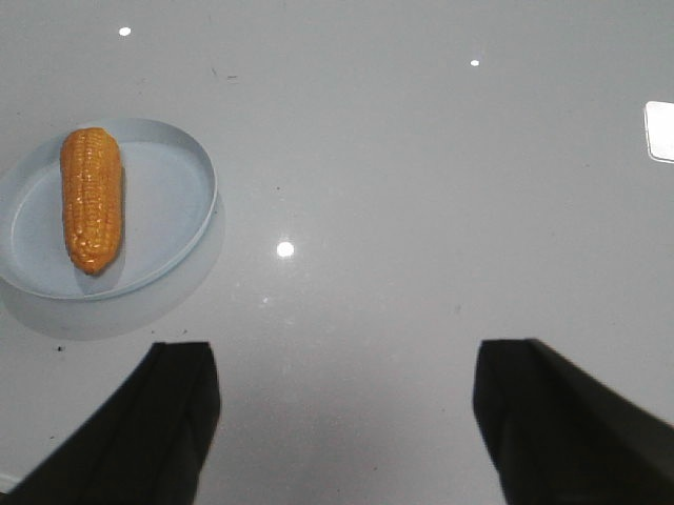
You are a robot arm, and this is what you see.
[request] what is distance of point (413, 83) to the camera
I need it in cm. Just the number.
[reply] 51.8
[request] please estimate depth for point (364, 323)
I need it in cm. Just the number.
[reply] 37.7
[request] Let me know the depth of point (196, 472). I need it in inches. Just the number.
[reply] 3.6
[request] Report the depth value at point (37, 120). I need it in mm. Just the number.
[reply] 503
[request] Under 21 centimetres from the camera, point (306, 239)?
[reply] No
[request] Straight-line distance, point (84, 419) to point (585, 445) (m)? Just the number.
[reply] 0.346
